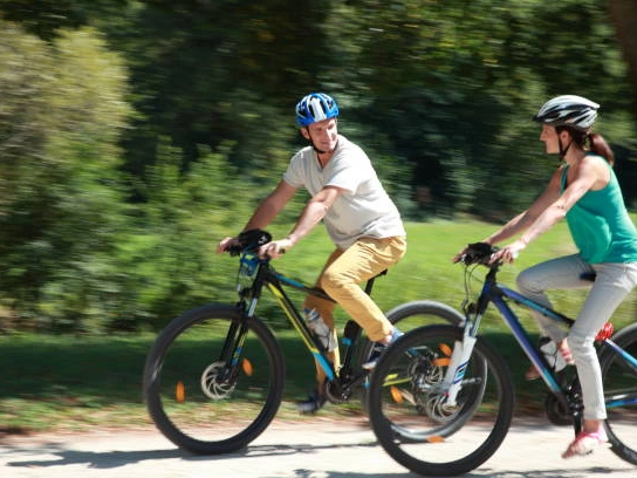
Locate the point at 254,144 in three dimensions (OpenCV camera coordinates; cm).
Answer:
(-99, -147, 3485)

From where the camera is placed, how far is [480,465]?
11497 mm

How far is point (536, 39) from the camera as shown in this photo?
64.0 feet

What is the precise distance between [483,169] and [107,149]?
967 inches

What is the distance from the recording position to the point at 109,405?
13.6m

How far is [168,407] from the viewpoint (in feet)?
39.2

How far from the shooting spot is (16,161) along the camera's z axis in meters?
22.0

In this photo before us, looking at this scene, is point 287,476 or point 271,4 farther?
point 271,4

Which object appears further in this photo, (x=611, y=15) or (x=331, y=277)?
(x=611, y=15)

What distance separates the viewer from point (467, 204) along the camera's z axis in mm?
46803

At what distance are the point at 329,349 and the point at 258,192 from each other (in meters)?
13.7

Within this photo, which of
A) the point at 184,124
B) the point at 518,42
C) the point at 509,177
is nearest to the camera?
the point at 518,42

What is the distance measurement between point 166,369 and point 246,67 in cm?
838

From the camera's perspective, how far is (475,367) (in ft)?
37.7

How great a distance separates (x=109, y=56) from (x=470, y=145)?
22.2 m

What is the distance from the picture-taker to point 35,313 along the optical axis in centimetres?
2188

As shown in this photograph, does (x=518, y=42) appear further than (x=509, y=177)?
No

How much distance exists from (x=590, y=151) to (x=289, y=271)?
39.8 feet

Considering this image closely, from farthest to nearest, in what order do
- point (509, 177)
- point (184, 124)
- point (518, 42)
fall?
1. point (509, 177)
2. point (184, 124)
3. point (518, 42)

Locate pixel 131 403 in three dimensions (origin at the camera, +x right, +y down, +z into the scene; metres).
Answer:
(-1.14, 1.01, 13.71)

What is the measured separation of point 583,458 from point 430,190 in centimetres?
3516

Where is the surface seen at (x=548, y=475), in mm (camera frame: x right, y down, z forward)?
(1170, 1200, 11379)

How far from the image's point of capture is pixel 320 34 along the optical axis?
19.1m
